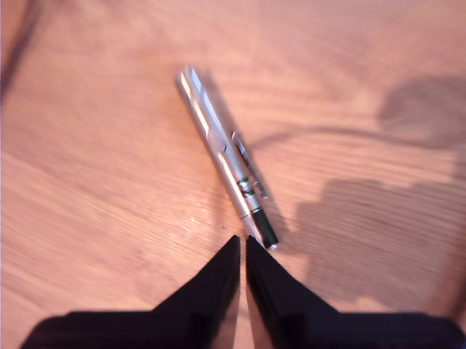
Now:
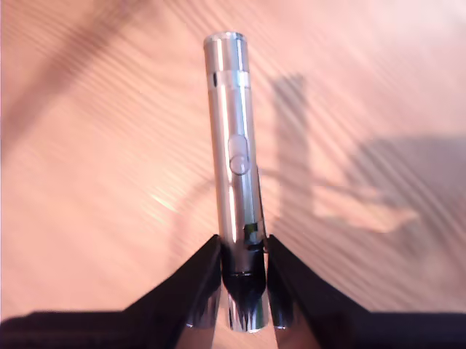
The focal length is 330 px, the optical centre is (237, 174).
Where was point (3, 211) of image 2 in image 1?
[7, 211]
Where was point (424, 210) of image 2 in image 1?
[348, 66]
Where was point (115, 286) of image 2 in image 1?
[115, 237]
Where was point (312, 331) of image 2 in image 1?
on the gripper
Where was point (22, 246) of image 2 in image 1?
[30, 233]
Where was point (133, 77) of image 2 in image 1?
[70, 57]
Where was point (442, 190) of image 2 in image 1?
[357, 42]
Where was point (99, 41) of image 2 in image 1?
[35, 40]
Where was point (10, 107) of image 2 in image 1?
out of view
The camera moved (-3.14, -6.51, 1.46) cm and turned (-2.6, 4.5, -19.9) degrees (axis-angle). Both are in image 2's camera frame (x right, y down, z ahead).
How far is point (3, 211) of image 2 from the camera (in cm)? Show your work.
In image 1: (7, 211)
Lens distortion: small
Without the rotation = (7, 211) rotated by (2.6, -4.5, 19.9) degrees = (-30, 108)
Parallax in y = 108 − 211 = -103 px
Pixels from centre = 108 − 174 = -66 px
Depth = (focal length × move down − pixels from centre × move ahead) ÷ parallax = (330 × (-6.51) − (-66) × 1.46) ÷ (-103) = (-2148.3 − (-96.36)) ÷ (-103) = -2051.94 ÷ (-103) = 19.9 cm
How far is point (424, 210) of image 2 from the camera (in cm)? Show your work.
In image 1: (348, 66)
Lens distortion: small
Without the rotation = (348, 66) rotated by (2.6, -4.5, 19.9) degrees = (353, 92)
Parallax in y = 92 − 210 = -118 px
Pixels from centre = 92 − 174 = -82 px
Depth = (focal length × move down − pixels from centre × move ahead) ÷ parallax = (330 × (-6.51) − (-82) × 1.46) ÷ (-118) = (-2148.3 − (-119.72)) ÷ (-118) = -2028.58 ÷ (-118) = 17.2 cm
